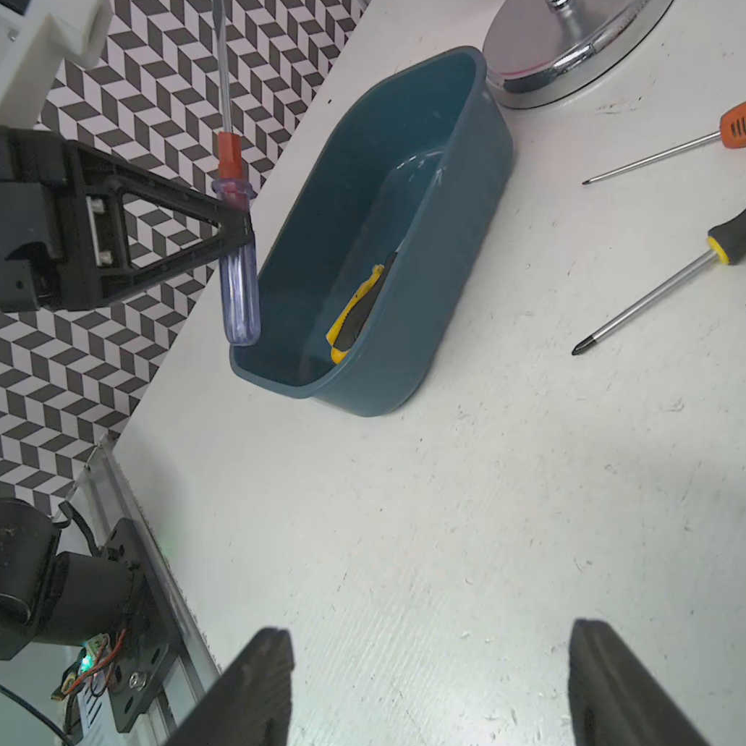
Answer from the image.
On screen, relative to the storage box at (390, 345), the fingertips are lower.
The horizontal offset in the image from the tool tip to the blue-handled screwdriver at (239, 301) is 0.088 meters to the left.
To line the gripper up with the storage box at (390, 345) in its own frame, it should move 0.005 meters to the left and 0.024 meters down.
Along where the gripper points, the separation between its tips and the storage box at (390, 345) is 0.180 meters.
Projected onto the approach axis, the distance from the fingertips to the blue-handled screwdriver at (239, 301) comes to 0.188 meters.
